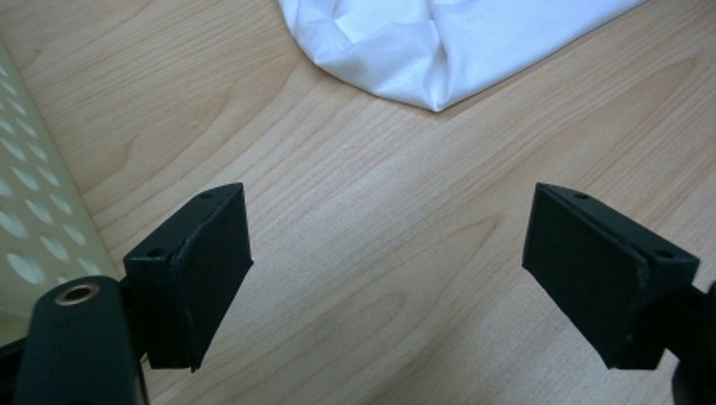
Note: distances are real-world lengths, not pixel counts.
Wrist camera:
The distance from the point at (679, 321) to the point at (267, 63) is 18.9 cm.
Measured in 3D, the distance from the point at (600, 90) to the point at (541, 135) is 4.4 cm.
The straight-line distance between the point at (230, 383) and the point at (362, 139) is 10.8 cm.
